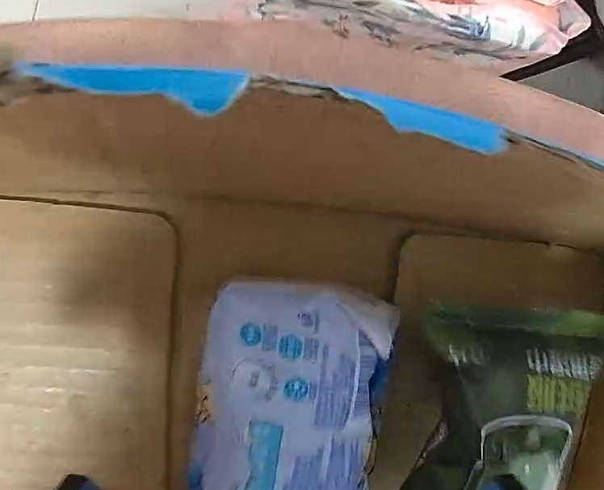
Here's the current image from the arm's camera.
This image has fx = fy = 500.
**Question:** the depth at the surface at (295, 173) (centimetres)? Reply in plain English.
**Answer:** The range from the camera to the surface at (295, 173) is 12.3 cm.

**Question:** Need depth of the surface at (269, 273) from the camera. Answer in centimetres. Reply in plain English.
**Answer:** The depth at the surface at (269, 273) is 17.8 cm.

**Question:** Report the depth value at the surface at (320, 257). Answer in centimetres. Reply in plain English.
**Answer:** The depth of the surface at (320, 257) is 18.2 cm.

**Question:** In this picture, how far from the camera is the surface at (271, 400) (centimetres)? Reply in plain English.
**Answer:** Relative to the camera, the surface at (271, 400) sits at a depth of 14.1 cm.

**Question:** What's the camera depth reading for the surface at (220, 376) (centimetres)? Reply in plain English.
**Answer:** The surface at (220, 376) is at a depth of 14.7 cm.

